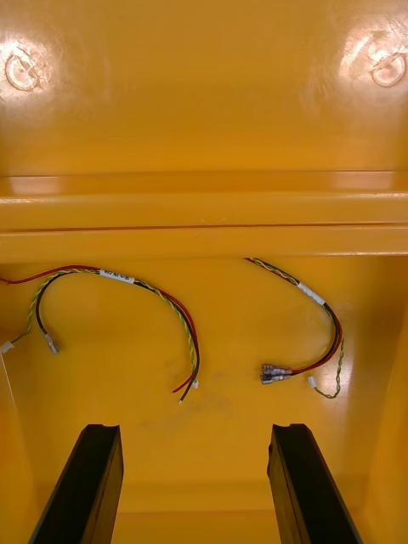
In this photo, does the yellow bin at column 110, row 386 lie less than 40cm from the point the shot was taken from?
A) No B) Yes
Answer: B
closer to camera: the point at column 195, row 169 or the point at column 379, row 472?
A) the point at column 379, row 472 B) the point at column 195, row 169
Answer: B
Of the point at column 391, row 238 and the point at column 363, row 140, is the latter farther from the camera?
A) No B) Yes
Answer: B
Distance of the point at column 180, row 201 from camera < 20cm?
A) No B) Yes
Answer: B
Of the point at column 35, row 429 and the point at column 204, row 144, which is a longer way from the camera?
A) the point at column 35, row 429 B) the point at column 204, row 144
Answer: A
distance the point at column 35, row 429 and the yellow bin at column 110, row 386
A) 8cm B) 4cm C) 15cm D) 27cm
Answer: A
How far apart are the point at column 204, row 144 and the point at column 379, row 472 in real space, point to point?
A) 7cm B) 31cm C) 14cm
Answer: B
